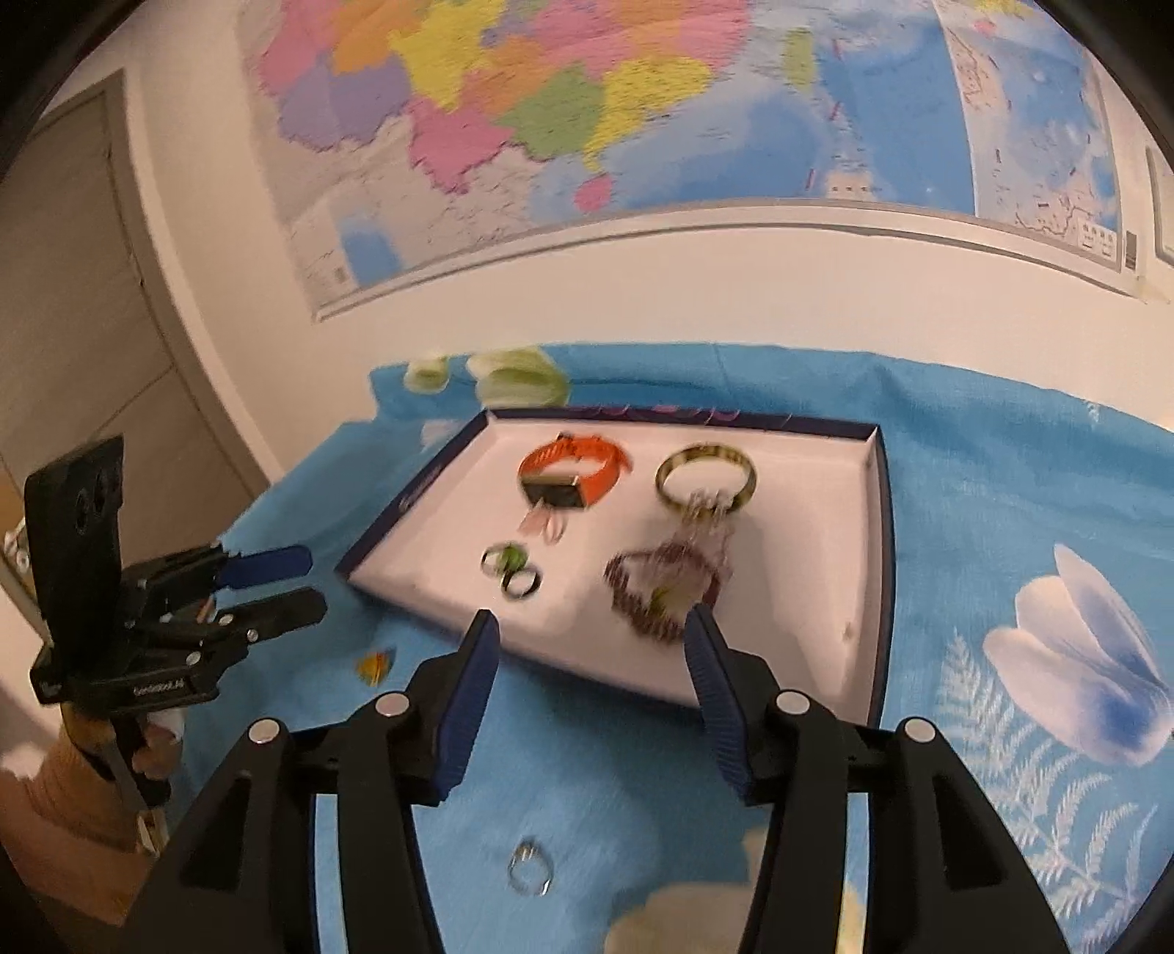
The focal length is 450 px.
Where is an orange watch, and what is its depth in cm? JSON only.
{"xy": [564, 492], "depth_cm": 26.9}
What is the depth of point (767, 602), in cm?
19.7
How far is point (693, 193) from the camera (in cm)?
25.1
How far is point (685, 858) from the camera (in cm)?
12.3
